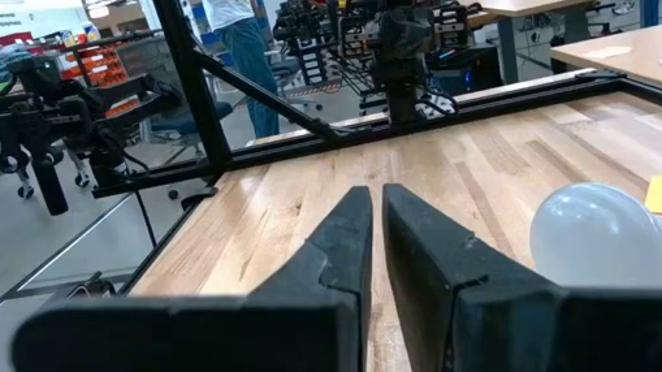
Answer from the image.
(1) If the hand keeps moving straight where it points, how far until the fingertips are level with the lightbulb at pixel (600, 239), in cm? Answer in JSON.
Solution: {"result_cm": 13}
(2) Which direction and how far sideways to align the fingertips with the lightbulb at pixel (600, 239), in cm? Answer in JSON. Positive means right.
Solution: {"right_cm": 16}
